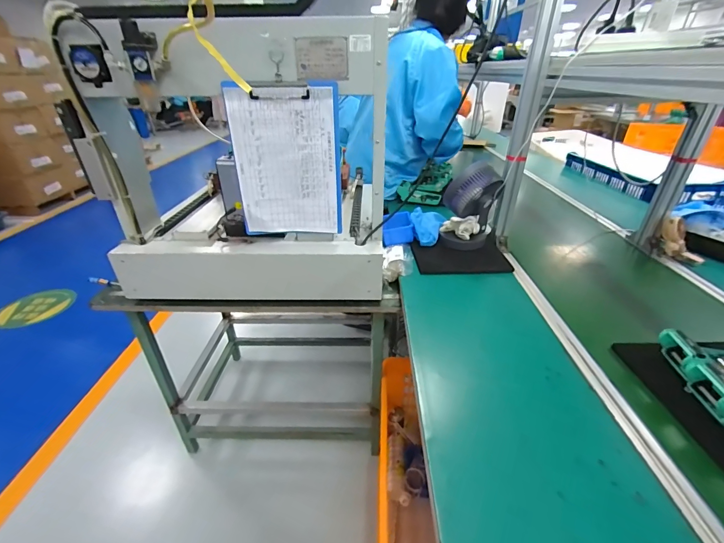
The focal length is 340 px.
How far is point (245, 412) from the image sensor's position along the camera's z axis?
4.491 feet

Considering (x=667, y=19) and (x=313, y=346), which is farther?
(x=313, y=346)

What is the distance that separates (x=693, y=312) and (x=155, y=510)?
1677 mm

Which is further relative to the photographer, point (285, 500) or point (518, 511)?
point (285, 500)

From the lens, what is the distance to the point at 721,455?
474mm

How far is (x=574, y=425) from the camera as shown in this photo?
510 mm

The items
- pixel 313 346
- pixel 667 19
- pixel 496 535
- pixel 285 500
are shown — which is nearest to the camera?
pixel 496 535

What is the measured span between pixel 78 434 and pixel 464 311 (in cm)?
146.7

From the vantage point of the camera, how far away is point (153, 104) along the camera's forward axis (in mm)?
681

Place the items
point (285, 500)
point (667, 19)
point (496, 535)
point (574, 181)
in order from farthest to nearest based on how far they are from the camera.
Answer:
point (574, 181) → point (285, 500) → point (667, 19) → point (496, 535)

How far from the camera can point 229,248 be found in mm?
804

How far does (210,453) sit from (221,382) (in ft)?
1.020

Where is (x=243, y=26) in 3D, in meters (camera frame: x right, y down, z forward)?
(-0.215, -0.445, 0.613)

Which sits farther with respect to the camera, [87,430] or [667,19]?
[87,430]

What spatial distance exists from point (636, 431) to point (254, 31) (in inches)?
35.61

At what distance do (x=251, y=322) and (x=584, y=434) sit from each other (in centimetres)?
133.1

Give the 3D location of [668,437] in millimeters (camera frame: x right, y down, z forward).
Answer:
(465, 251, 513)

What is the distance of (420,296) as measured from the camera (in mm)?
799

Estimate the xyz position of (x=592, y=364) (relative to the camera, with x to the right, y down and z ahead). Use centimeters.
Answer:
(41.4, 16.7, 60.8)

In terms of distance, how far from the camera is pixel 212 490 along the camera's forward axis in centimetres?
116.0

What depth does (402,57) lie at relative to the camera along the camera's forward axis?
1197 millimetres

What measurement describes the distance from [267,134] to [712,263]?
124.9cm

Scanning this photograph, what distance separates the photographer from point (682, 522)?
40.0 cm
